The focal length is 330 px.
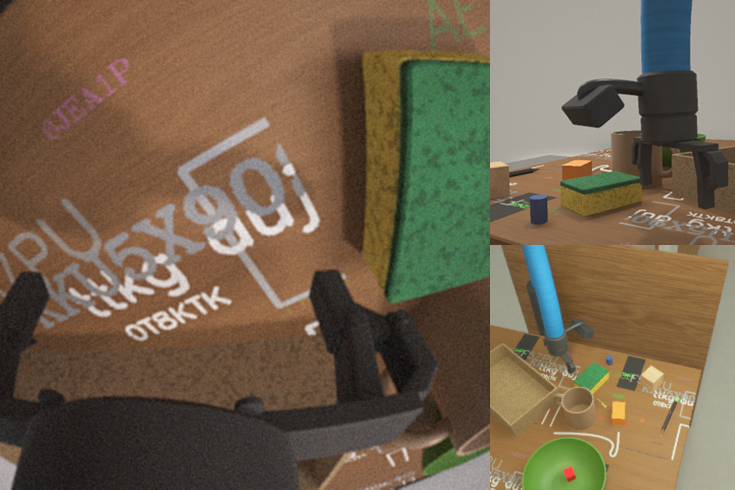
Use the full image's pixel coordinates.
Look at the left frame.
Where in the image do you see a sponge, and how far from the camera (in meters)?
[441, 165], 0.087 meters

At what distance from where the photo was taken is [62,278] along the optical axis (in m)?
0.14

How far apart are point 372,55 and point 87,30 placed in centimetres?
9.1

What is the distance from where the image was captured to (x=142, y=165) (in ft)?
0.37

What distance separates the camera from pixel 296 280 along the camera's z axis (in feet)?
0.50

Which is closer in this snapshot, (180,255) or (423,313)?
(180,255)

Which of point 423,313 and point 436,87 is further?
point 423,313

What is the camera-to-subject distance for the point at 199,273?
0.472ft

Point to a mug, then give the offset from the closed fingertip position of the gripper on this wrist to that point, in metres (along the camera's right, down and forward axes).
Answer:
(488, 361), offset (0.137, 0.039, 0.015)

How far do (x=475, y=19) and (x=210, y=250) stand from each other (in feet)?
0.48

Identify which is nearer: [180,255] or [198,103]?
[198,103]

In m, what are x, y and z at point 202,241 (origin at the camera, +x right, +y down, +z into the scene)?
(-0.017, -0.001, 0.134)

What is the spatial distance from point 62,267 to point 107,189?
48 millimetres

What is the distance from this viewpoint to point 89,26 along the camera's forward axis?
0.08 meters

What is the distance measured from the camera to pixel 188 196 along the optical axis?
0.12 meters

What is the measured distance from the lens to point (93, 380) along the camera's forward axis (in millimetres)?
155

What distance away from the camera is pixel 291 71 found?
0.10 metres

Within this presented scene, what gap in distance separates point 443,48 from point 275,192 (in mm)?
88

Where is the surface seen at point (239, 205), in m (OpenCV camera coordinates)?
(-0.002, -0.015, 0.126)
